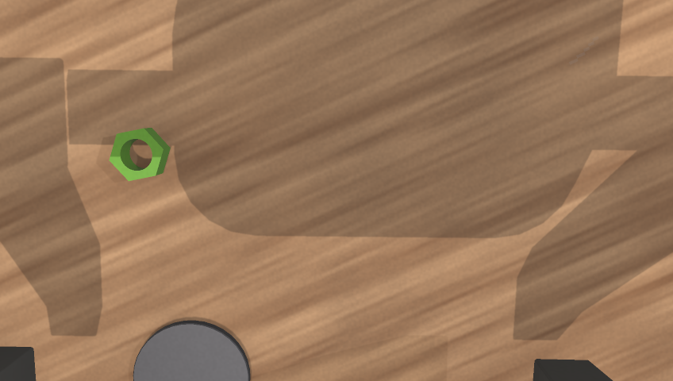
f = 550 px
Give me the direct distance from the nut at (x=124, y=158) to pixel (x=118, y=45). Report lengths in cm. 2.3
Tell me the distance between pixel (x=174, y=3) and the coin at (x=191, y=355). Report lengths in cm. 7.3
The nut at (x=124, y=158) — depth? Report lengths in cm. 11.1
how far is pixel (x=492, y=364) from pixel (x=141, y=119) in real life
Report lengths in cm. 9.2
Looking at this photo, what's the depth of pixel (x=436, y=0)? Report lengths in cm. 11.1
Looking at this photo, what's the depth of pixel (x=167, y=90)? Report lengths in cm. 11.3
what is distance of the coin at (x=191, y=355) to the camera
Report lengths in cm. 11.8
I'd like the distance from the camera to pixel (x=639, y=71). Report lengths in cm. 11.3
